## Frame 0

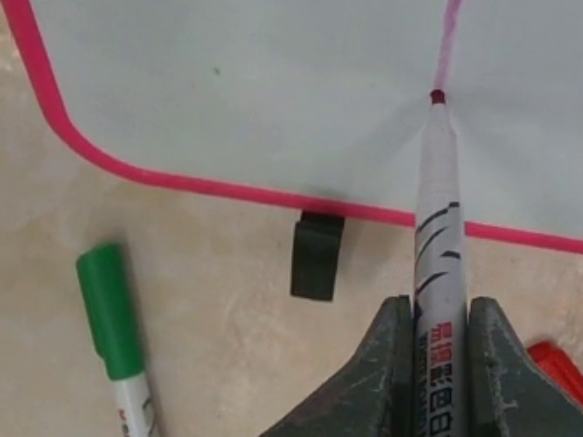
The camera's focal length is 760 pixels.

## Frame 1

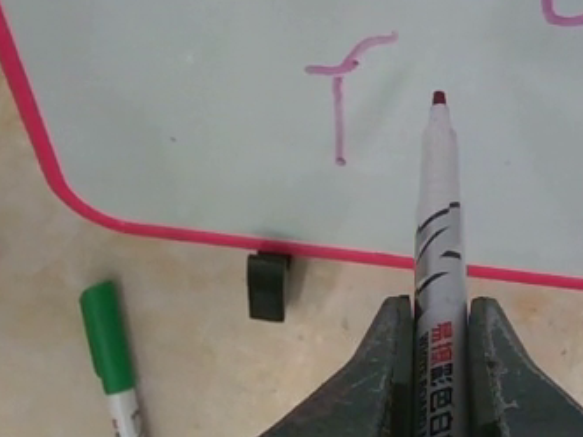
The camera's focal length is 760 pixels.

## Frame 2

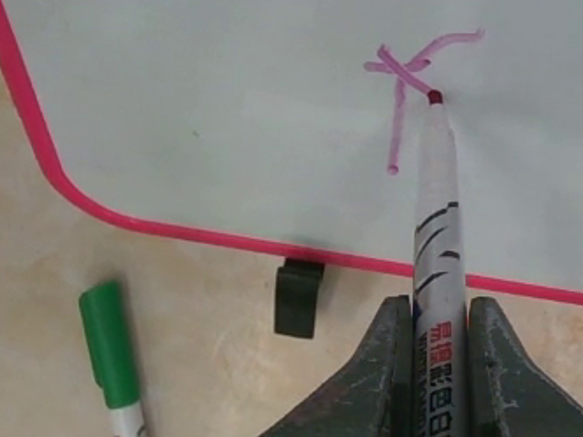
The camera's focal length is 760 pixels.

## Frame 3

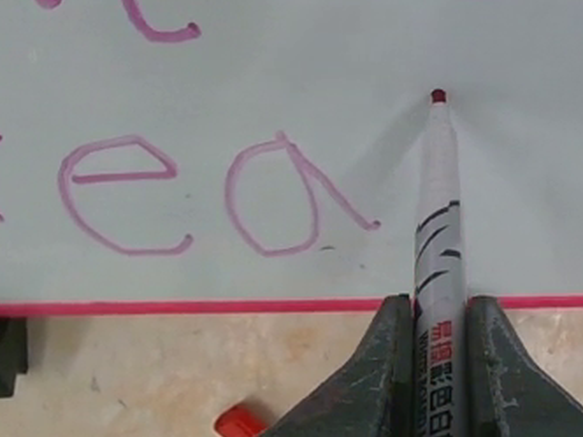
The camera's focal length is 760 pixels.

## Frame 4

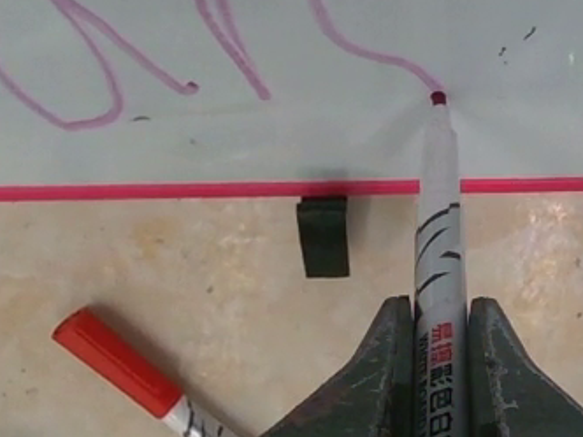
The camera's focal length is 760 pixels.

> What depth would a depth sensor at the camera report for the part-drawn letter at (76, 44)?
17.2 centimeters.
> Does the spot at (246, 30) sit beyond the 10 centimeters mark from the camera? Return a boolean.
True
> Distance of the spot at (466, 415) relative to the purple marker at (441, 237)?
5.4 centimeters.
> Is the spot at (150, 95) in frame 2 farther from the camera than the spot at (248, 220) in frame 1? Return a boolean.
False
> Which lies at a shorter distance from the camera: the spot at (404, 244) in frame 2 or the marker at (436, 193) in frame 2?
The marker at (436, 193) in frame 2.
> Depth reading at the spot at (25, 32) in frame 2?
18.7 centimeters.
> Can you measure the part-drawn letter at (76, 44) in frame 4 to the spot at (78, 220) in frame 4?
8.5 centimeters.
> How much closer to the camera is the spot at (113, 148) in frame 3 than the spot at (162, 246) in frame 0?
5.4 centimeters.
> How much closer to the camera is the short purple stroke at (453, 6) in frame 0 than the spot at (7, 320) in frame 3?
12.3 centimeters.
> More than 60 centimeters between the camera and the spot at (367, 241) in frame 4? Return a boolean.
False
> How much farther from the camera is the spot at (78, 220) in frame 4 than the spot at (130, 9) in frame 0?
7.7 centimeters.
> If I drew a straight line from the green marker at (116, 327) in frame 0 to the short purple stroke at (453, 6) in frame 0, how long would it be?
15.2 centimeters.
